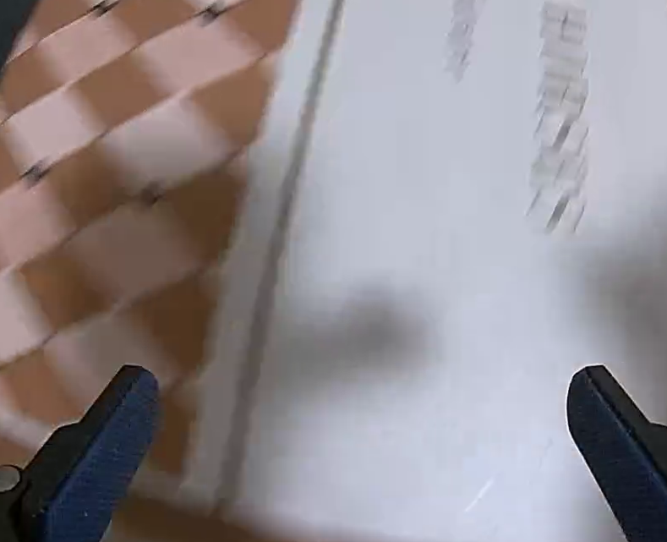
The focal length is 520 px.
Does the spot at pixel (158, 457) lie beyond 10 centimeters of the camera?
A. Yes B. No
A. Yes
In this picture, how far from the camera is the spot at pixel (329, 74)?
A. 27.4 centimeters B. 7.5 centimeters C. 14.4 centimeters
A. 27.4 centimeters
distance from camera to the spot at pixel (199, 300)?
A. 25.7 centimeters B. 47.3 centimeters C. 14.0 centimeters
A. 25.7 centimeters
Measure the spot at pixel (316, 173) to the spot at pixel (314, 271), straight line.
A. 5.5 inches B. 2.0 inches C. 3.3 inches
B. 2.0 inches
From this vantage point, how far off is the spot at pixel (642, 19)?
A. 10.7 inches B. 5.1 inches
A. 10.7 inches
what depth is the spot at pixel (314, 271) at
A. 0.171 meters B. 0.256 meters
B. 0.256 meters
